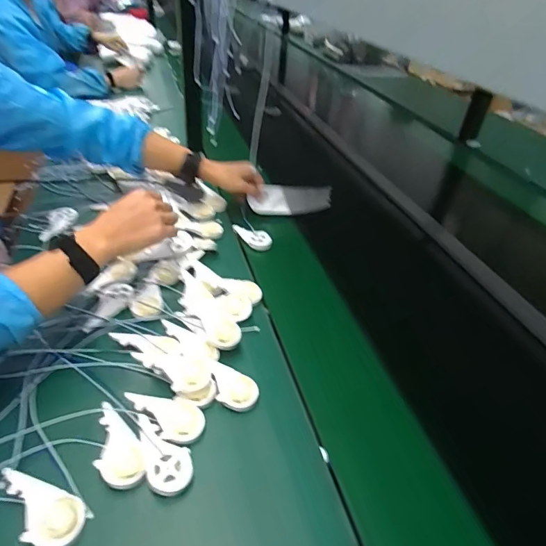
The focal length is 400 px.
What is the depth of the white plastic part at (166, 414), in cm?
46.2
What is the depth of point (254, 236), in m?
0.774
